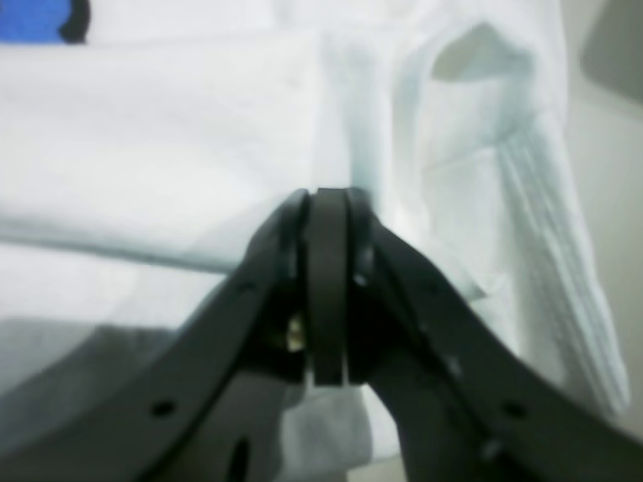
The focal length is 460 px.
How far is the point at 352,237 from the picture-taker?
0.103 m

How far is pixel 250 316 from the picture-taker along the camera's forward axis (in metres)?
0.080

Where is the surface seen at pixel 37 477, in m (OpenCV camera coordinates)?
(-0.030, 0.025, 0.051)

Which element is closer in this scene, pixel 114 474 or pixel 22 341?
pixel 114 474

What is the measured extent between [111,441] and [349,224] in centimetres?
6.4

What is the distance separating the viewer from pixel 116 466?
0.172 ft

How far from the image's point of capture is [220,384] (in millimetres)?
67

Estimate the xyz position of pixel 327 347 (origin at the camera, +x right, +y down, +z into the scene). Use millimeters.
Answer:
(2, 23, 101)

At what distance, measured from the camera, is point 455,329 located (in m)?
0.075

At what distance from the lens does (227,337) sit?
0.076 meters

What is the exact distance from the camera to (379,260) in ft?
0.312

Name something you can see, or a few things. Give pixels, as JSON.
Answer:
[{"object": "t-shirt", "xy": [79, 127]}]

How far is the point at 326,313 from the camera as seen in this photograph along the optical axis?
0.098 m

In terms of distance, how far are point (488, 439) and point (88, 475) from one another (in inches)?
1.78

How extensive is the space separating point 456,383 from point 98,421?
0.153ft

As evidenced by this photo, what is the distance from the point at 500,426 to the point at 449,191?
110 millimetres
